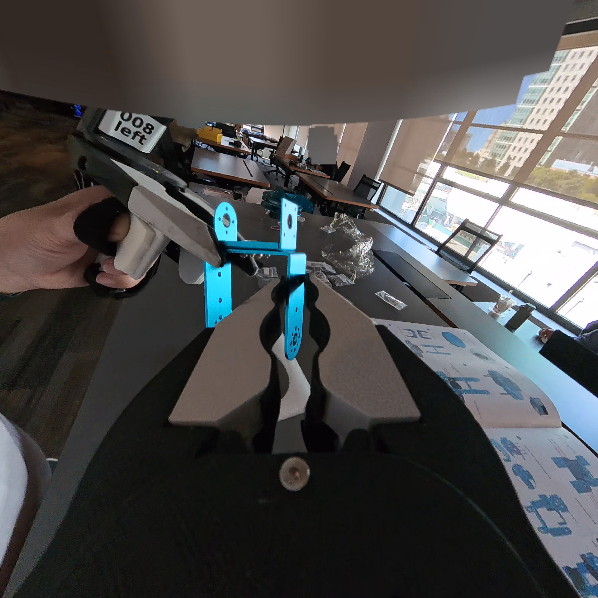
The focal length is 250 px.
Operator: Please tell me the depth of the surface at (61, 137) as seen from the camera. Measure in millimeters.
Robot: 4533 mm
Operator: Estimate the distance from the camera to the surface at (255, 437). Measure in millimeters.
Robot: 240 mm
Operator: Camera distance of the surface at (385, 424)? Measure in millimeters.
Robot: 63 mm
Operator: Assess if the surface at (141, 382) is at a larger distance from the camera than the surface at (225, 358).
Robot: yes
Operator: Okay, the surface at (230, 332) versus the surface at (526, 205): which one's closer to the camera?
Robot: the surface at (230, 332)
